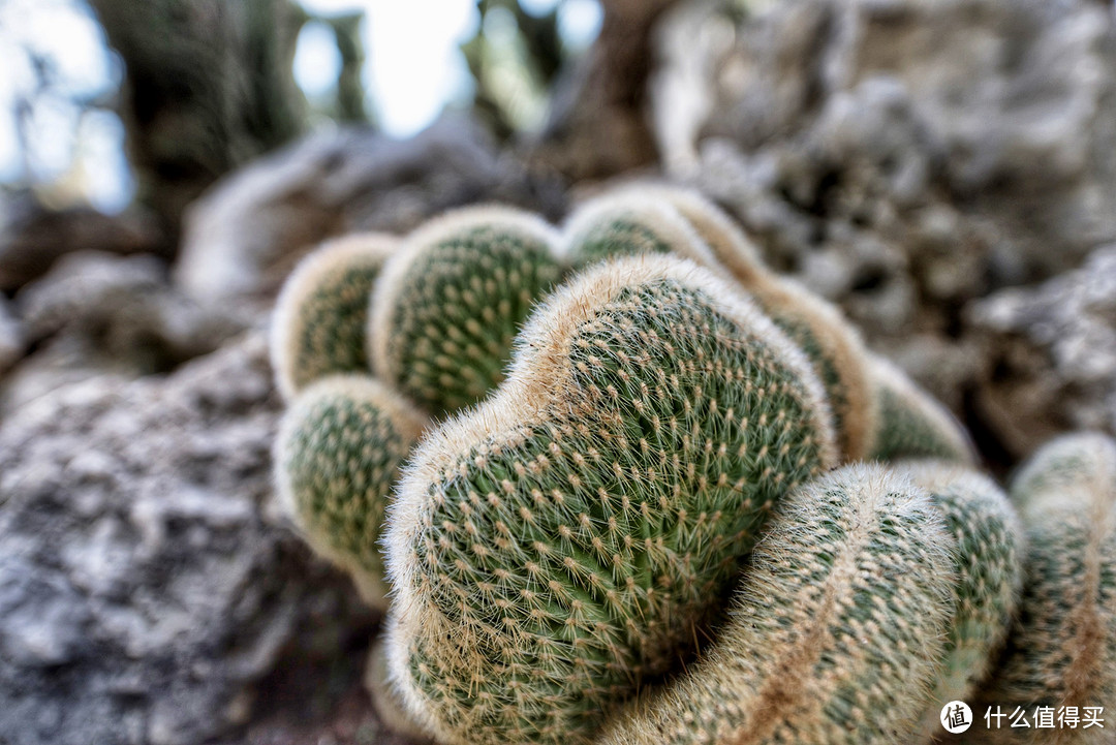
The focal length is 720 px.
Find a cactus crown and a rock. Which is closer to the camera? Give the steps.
Cactus crown: at (344, 471), depth ~ 21.2 cm
Rock: at (339, 199), depth ~ 51.0 cm
Comparison: 21.2 < 51.0
Answer: cactus crown
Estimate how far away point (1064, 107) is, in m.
0.37
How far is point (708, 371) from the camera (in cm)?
18.1
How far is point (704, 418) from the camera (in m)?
0.18
